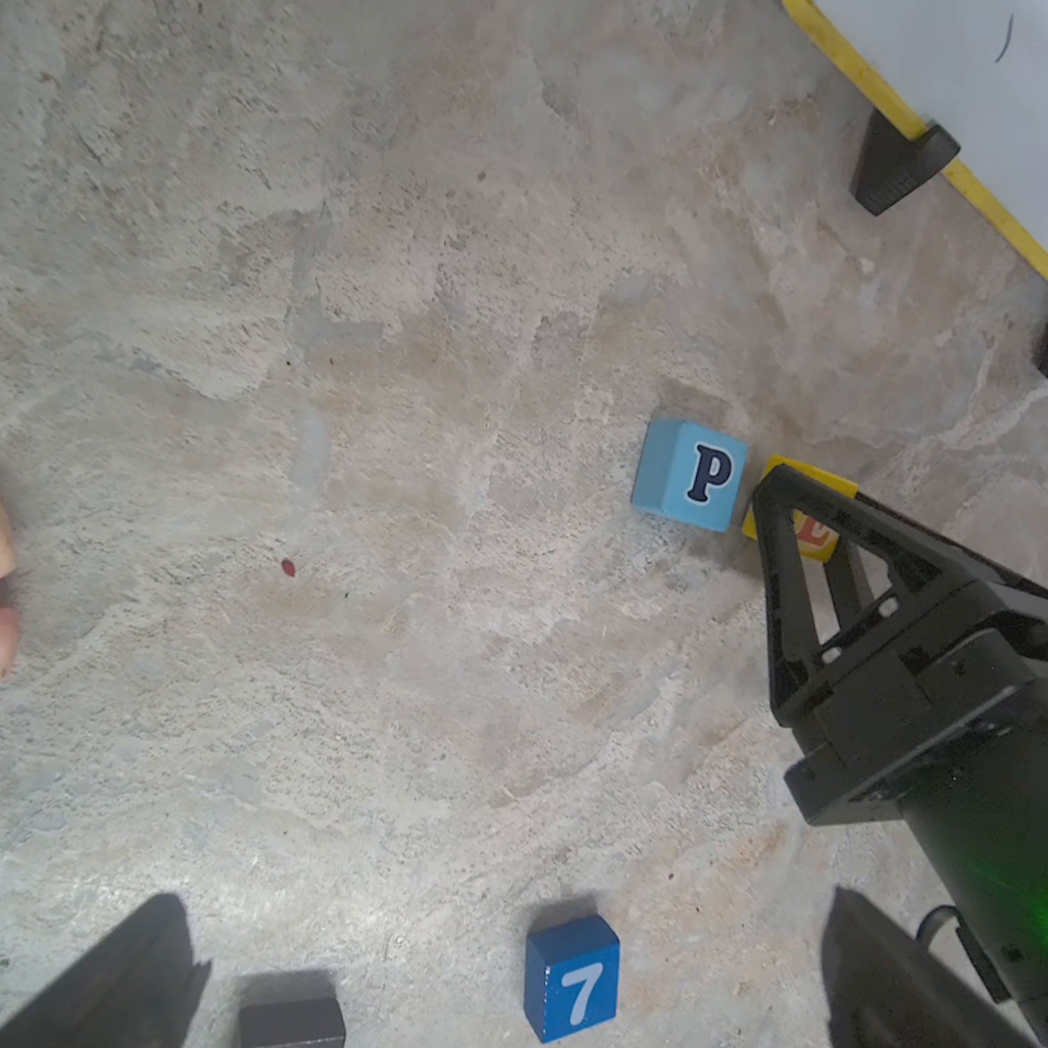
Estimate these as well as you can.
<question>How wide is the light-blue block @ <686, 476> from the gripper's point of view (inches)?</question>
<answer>1.3in</answer>
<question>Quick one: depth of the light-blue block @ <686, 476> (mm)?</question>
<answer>213mm</answer>
